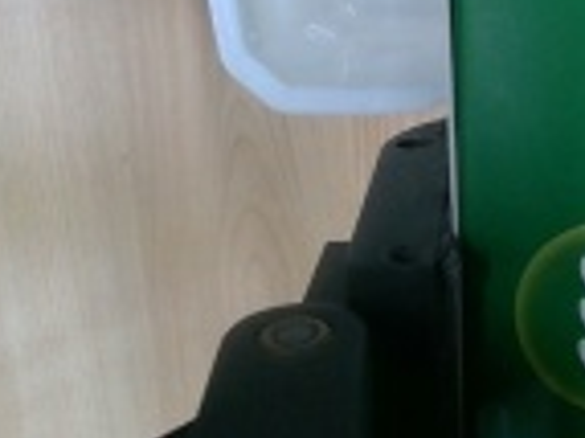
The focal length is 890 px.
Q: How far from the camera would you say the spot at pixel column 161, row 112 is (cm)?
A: approx. 37.5 centimeters
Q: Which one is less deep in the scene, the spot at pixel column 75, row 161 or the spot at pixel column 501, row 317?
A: the spot at pixel column 501, row 317
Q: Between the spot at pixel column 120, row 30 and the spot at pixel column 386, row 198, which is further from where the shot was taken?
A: the spot at pixel column 120, row 30
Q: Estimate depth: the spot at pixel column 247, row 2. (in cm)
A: approx. 23.6 centimeters
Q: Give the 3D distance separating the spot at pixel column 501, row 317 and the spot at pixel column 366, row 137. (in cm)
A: approx. 28.6 centimeters
